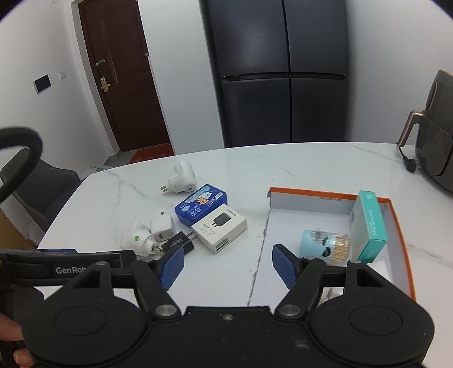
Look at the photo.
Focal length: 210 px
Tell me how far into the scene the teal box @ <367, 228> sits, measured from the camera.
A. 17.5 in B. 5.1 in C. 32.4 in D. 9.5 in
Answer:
D
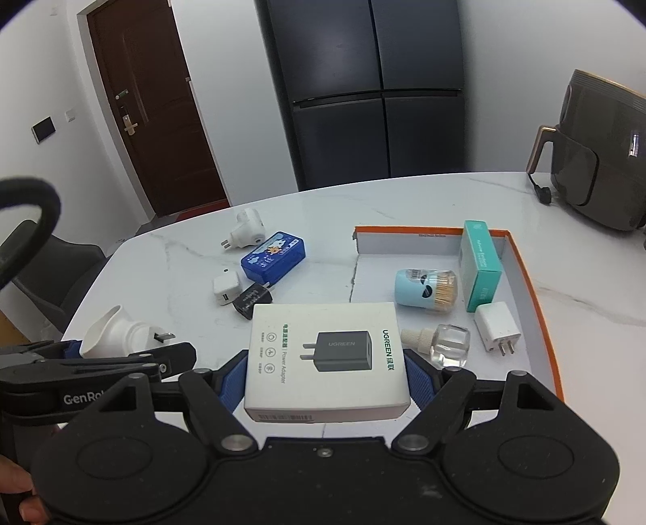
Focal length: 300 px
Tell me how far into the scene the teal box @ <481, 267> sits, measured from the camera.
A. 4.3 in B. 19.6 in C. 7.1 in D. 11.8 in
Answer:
D
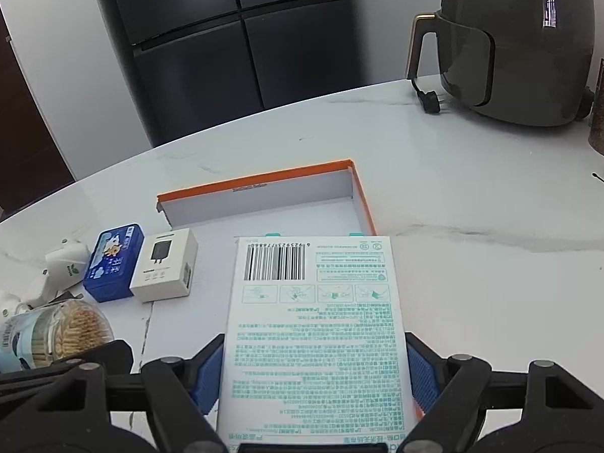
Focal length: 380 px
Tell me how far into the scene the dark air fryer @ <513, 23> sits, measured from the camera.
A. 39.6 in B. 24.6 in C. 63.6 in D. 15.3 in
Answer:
D
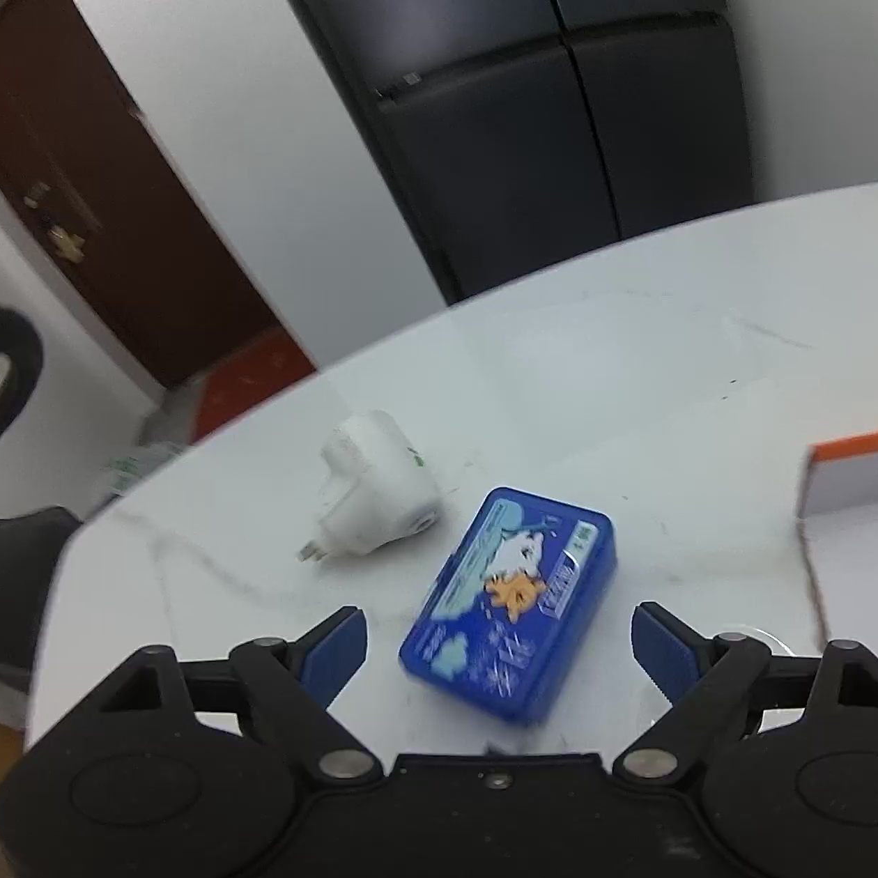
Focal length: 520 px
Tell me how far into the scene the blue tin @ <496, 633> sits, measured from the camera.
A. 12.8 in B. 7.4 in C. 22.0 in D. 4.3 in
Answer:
B
